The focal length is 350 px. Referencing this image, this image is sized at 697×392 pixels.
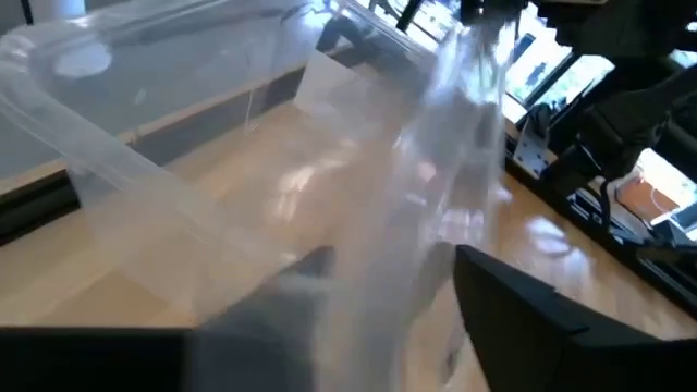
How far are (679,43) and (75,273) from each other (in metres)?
0.417

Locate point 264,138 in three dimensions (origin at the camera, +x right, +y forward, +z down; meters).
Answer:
(-0.099, 0.399, -0.069)

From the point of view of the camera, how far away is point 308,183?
37.7 cm

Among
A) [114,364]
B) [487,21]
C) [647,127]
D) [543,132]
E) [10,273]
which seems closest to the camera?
[114,364]

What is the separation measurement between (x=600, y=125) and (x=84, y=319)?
587mm

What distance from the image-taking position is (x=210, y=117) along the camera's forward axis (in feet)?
1.268

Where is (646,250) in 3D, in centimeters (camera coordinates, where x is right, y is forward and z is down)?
(43.4, 51.3, 7.6)

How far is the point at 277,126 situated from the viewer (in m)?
0.418

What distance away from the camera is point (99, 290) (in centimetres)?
22.7

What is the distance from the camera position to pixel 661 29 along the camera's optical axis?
0.222 metres

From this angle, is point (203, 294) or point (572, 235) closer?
point (203, 294)

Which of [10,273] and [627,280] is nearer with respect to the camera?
[10,273]

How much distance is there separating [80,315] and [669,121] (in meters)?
0.629

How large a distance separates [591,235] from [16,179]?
671mm

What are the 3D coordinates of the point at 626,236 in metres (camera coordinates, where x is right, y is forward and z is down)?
(0.422, 0.534, 0.057)

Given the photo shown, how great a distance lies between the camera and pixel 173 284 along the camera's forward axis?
242mm

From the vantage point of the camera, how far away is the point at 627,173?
0.475 metres

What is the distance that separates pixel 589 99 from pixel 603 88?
0.086ft

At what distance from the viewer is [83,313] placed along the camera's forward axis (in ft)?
0.706

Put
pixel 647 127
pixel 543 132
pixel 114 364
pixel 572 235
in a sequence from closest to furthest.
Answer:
1. pixel 114 364
2. pixel 647 127
3. pixel 572 235
4. pixel 543 132

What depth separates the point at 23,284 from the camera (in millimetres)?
211

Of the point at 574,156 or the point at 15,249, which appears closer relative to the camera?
the point at 15,249

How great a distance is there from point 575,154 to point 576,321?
530 millimetres
